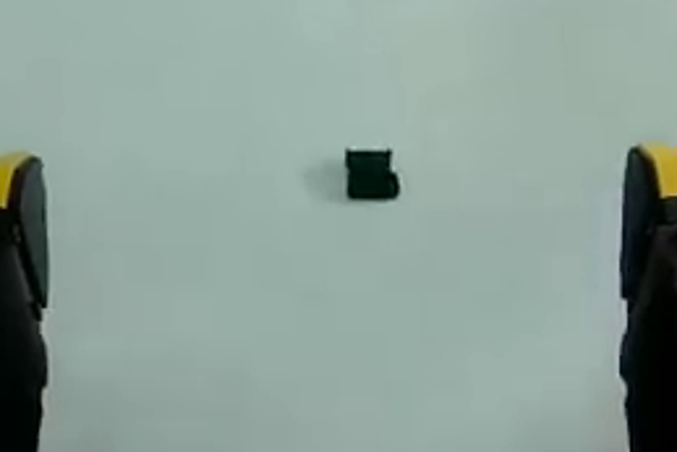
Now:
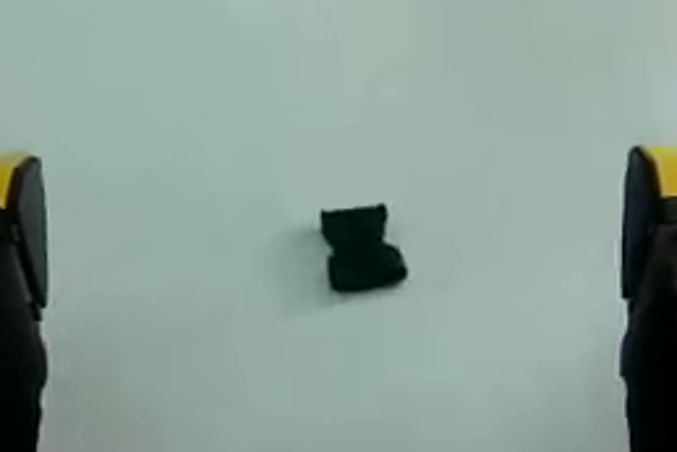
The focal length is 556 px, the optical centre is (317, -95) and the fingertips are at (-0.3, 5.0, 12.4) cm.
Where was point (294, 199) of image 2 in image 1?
[317, 193]
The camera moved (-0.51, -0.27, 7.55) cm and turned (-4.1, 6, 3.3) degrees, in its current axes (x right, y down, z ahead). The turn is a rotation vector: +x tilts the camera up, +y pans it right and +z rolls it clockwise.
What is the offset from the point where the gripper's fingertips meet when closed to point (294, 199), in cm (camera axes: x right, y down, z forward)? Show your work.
In image 1: (317, 193)
Lens distortion: too large to triangulate
Depth by eye ≈ 15.3 cm
Right of the camera ≈ -0.7 cm
Down from the camera ≈ 9.0 cm
Offset = (right, down, depth) − fingertips = (-0.7, 9.0, 15.3) − (-0.3, 5.0, 12.4) = (-0.4, 4.0, 2.9) cm
Between the fingers? no
